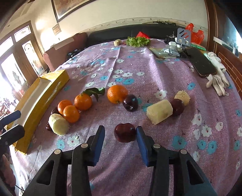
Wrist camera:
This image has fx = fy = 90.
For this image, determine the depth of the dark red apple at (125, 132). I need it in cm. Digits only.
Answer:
11.6
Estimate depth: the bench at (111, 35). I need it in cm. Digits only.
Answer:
119.1
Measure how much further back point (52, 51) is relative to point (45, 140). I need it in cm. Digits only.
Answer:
76.5
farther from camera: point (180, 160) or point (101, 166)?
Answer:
point (101, 166)
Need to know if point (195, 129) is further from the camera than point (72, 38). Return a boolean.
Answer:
false
